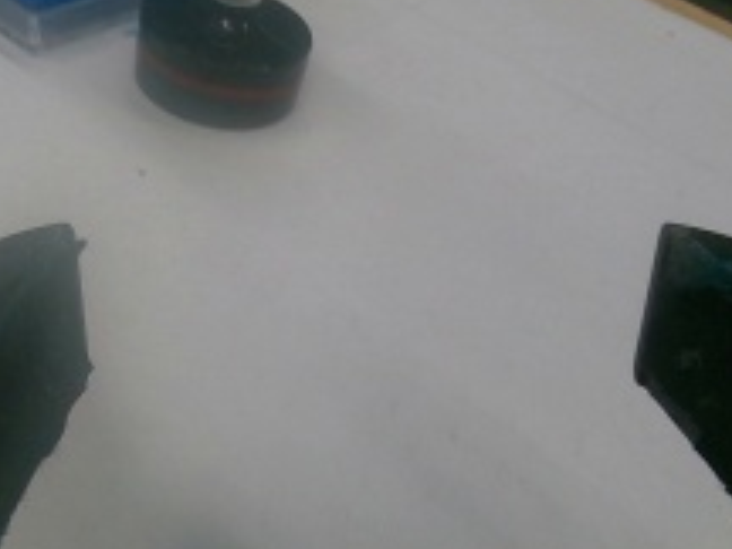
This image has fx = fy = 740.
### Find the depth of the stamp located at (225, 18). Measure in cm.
20.8 centimeters

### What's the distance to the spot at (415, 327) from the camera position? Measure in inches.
7.3 inches

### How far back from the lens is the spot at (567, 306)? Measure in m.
0.210 meters

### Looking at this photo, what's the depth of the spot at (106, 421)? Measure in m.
0.141 meters

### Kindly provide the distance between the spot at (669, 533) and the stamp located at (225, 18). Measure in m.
0.173 meters

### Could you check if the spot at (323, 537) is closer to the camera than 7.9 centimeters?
nope

